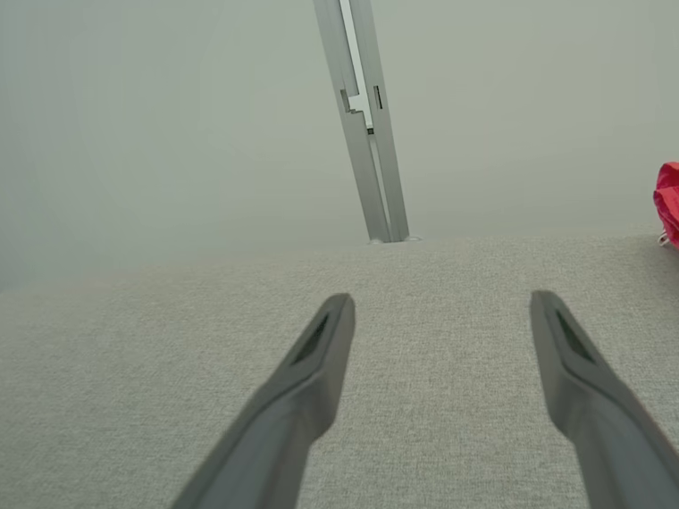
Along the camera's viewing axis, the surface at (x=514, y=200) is 28.9 in out.
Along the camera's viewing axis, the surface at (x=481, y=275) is 14.8 in out.
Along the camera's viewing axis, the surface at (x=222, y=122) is 32.7 in out.
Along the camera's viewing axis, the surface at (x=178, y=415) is 12.2 in out.
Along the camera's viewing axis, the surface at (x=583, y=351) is 3.2 in out.
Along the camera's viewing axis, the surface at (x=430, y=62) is 26.7 in out.
